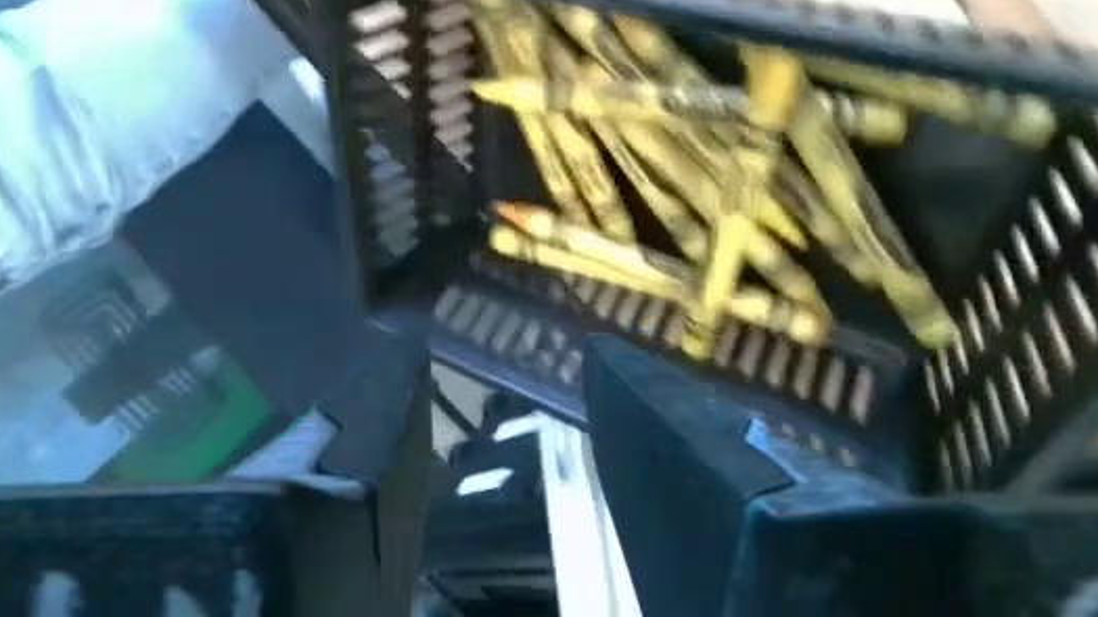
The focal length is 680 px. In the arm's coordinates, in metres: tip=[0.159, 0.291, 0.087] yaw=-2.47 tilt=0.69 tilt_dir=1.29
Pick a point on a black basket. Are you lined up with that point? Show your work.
Black basket: pixel (946, 417)
Going straight down, the gripper lands at: (697, 132)
Offset right in the image ≈ 0.074 m
Offset up in the image ≈ -0.046 m
Image right, in the arm's axes = (cos(yaw), sin(yaw)) = (cos(-2.47), sin(-2.47)) = (-0.783, -0.622)
Image up, in the arm's axes = (-sin(yaw), cos(yaw)) = (0.622, -0.783)
Move = offset right · image right + offset up · image up = 0.074 · (-0.783, -0.622) + (-0.046) · (0.622, -0.783) = (-0.087, -0.010) m
Target = tip + move = (0.159, 0.291) + (-0.087, -0.010) = (0.072, 0.281) m
Length of the move = √((-0.087)² + (-0.010)²) = 0.088 m
Lined up (within 0.02 m)? 0.088 ≥ 0.02, so no
